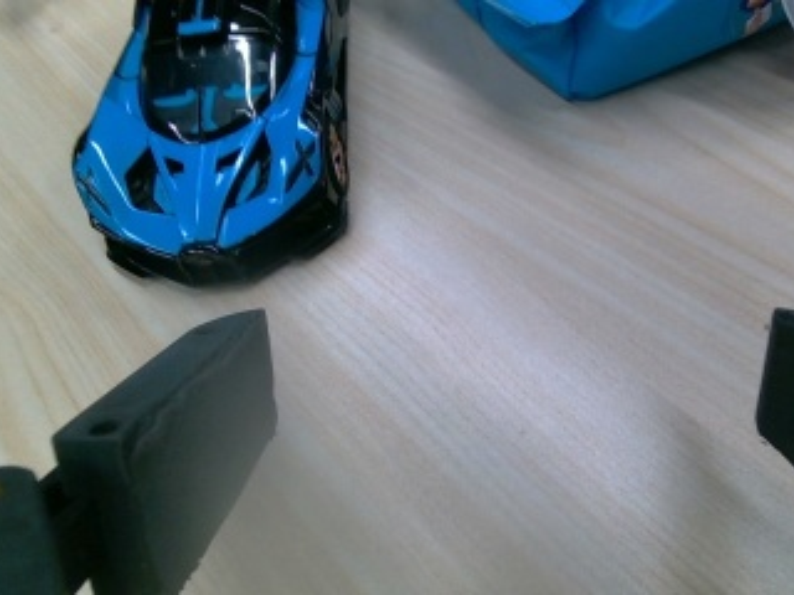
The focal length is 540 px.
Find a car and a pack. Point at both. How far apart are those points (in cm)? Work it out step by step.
Car: at (217, 132), depth ≈ 14.1 cm
Pack: at (614, 38), depth ≈ 14.8 cm
Difference in the image plane ≈ 11.0 cm
Depth difference = 14.8 - 14.1 = 0.7 cm
Straight-line distance = √(difference in the image plane² + depth difference²) = √(11.0² + 0.7²) = 11.0 cm
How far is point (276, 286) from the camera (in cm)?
14.4
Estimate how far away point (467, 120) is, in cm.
17.0
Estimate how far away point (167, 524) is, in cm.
6.2
